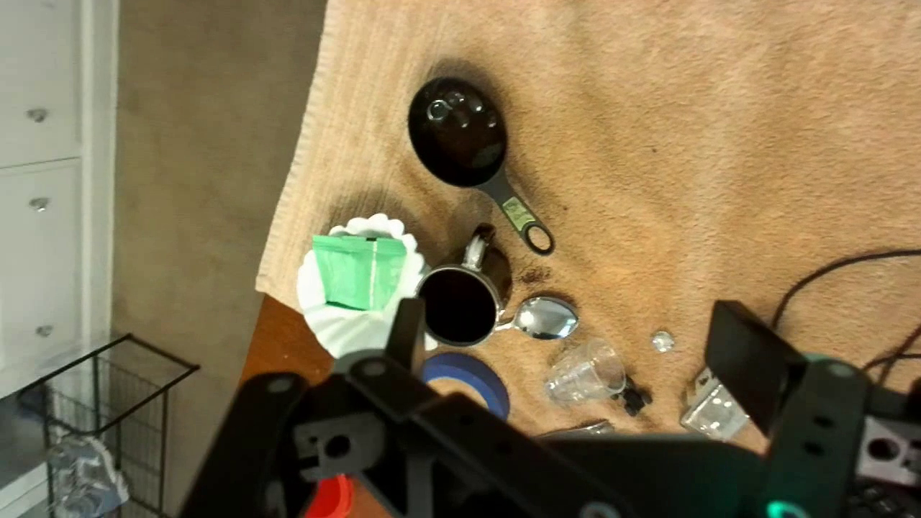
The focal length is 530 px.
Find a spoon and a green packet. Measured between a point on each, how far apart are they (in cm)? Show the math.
Spoon: at (545, 319), depth: about 48.1 cm
Green packet: at (360, 261), depth: about 50.0 cm
Difference across the image: about 18.0 cm
Depth difference = 50.0 - 48.1 = 1.9 cm
Total distance = sqrt(difference across the image^2 + depth difference^2) = sqrt(18.0^2 + 1.9^2) = 18.1 cm
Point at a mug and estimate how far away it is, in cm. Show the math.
Position in the image: (465, 288)
Opposite edges: (445, 263), (498, 320)
Span in the image = sqrt((498 - 445)^2 + (320 - 263)^2) = 78 px
True span: about 6.5 cm
Distance = focal length * true span / span in the image = 530 * 6.5 / 78 = 44.2 cm
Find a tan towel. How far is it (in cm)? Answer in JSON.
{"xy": [714, 117], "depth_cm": 40.5}
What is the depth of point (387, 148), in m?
0.499
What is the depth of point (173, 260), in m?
1.736
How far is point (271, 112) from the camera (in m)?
1.445
